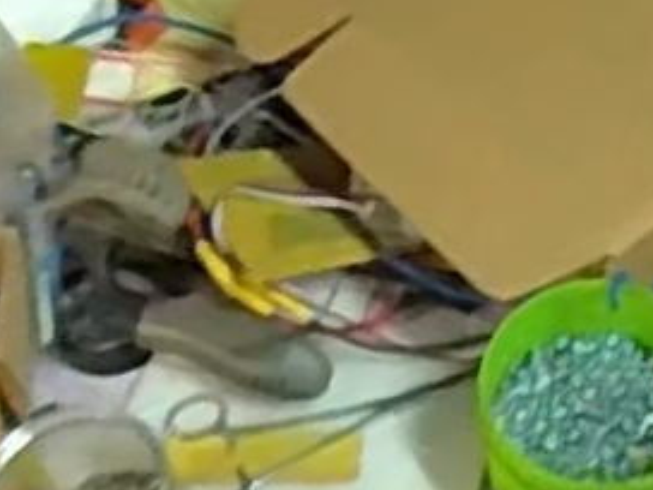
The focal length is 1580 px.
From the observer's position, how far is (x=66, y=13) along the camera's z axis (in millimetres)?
961

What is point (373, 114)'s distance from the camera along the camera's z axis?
0.875 m

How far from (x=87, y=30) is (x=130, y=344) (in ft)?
0.709

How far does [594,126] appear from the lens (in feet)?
2.909

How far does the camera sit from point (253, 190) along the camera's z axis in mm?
843

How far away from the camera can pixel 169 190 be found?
2.728 ft

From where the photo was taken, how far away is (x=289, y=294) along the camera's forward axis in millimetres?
840

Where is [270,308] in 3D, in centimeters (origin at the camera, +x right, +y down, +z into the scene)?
(-2.8, 3.3, 83.6)

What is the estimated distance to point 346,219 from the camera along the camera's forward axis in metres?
0.869

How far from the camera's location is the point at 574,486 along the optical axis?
777 millimetres

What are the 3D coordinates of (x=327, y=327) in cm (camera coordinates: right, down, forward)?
(0.1, 4.4, 85.9)

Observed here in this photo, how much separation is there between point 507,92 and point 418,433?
0.655ft

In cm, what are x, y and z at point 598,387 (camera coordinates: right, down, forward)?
(14.0, 7.4, 80.7)

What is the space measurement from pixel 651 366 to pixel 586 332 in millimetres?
38

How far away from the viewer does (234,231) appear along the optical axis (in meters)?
0.833
